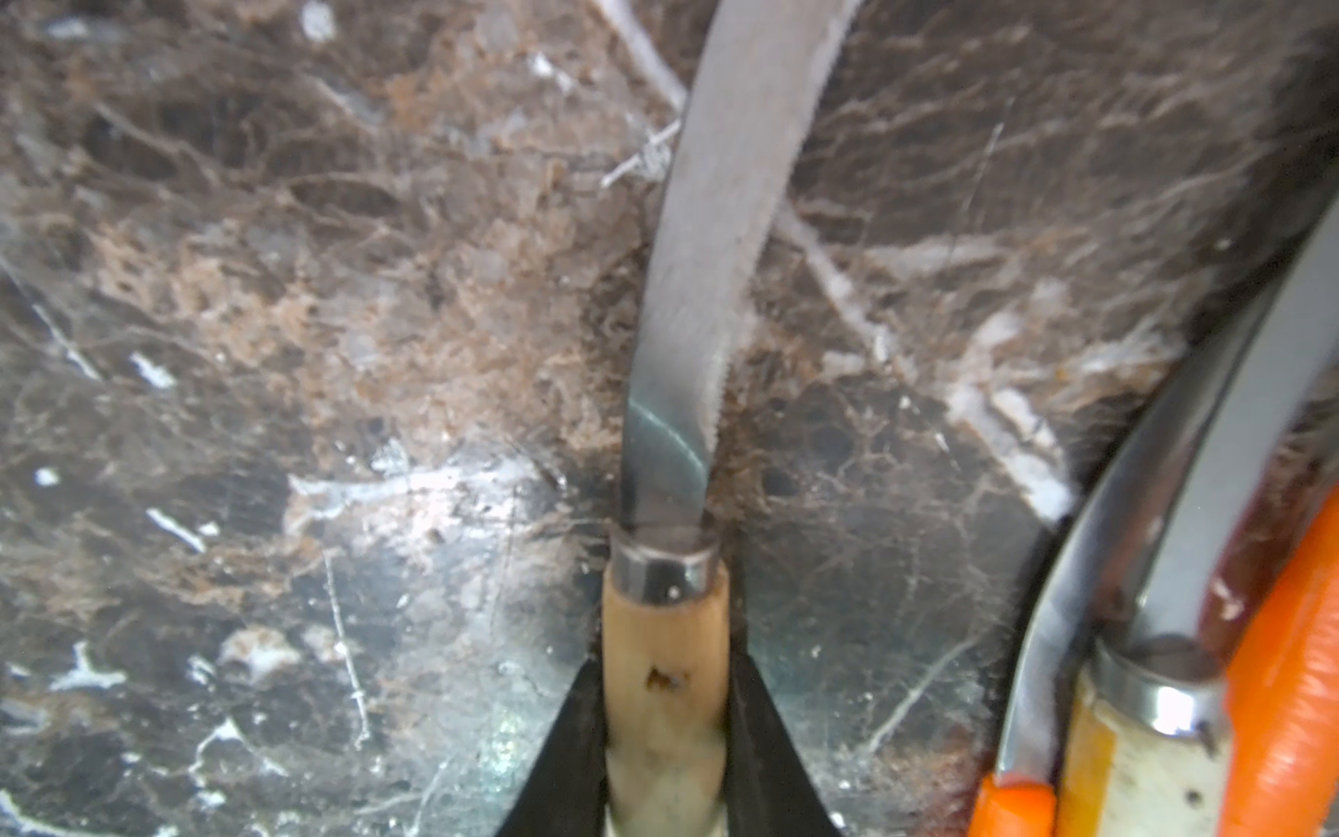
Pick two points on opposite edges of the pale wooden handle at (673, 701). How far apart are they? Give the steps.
Physical size: about 1.9 cm
Edges: (604, 701), (725, 701)
Apparent size = 725 - 604 = 121 px
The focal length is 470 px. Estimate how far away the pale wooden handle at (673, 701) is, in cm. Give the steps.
Distance from the camera = focal length * physical size / apparent size = 470 * 1.9 / 121 = 7.4 cm
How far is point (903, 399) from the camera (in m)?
0.079
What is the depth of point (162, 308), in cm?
7.1
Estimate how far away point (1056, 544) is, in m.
0.090
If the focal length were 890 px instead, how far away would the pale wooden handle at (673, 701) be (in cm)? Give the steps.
Distance from the camera = focal length * physical size / apparent size = 890 * 1.9 / 121 = 14.0 cm
